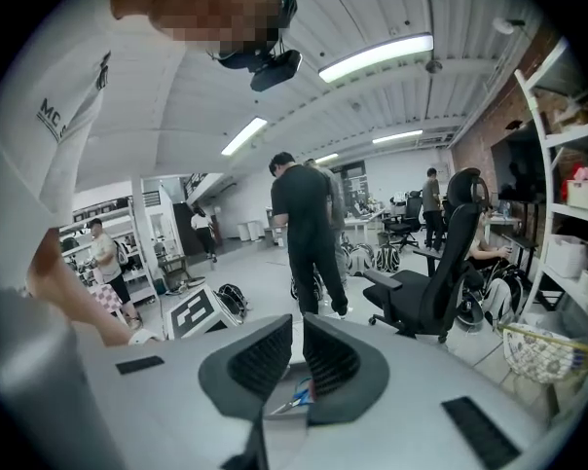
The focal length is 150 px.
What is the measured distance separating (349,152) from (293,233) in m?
3.904

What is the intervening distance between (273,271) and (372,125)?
383.1cm

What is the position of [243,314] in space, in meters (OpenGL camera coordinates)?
(-0.588, -0.922, -1.537)

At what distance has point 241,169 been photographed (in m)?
3.997

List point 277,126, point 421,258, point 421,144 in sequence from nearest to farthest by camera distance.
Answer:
point 421,258
point 277,126
point 421,144

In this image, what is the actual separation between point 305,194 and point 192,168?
3.412 meters

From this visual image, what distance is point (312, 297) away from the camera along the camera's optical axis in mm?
1211

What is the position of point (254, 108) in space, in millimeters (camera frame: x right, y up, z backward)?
(-613, 1944, -1844)

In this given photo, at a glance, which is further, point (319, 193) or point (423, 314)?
point (319, 193)

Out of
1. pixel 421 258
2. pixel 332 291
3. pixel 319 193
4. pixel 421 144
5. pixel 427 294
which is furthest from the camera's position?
pixel 421 144

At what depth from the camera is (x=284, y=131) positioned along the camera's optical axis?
246.0cm

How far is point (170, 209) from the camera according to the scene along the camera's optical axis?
13.343 feet

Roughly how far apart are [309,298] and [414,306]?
2.631 ft

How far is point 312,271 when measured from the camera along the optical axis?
117.8 centimetres

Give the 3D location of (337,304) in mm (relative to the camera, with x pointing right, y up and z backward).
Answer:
(393, -629, -1230)

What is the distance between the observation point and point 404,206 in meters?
2.953

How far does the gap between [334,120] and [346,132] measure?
0.723 m

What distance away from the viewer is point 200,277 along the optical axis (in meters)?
2.783

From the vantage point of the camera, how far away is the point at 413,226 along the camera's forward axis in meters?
2.305

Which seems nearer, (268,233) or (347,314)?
(347,314)

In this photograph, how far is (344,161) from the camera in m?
4.312

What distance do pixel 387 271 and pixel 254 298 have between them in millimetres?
1915
